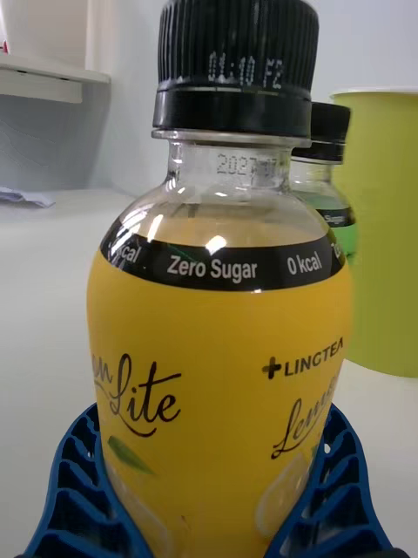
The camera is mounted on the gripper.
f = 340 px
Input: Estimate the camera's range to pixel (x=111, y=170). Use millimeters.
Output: roughly 878 mm
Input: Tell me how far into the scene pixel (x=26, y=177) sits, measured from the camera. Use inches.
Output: roughly 45.3 in
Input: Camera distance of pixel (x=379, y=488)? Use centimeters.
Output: roughly 21.2 cm
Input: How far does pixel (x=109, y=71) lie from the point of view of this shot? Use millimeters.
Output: roughly 777 mm
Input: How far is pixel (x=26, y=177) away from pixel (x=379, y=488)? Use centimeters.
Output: roughly 127.7 cm
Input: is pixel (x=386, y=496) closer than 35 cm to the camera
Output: yes
